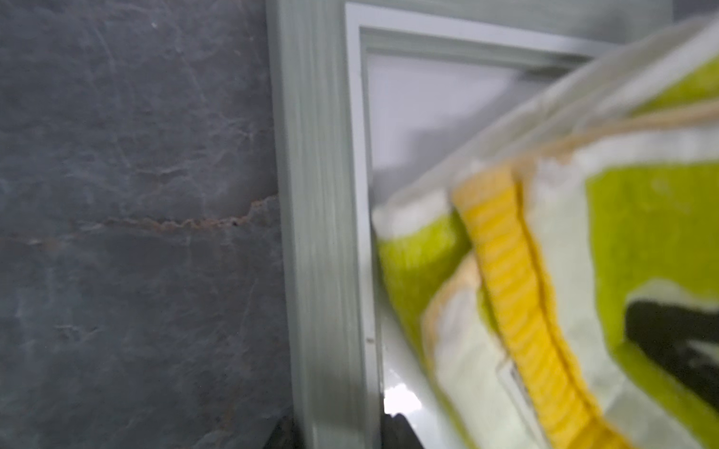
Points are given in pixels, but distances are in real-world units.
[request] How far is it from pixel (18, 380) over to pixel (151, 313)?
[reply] Around 3.2 cm
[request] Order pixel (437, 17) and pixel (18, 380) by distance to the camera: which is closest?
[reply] Pixel (18, 380)
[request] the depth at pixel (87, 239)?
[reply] Around 7.7 cm
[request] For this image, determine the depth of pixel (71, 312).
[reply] Around 7.5 cm
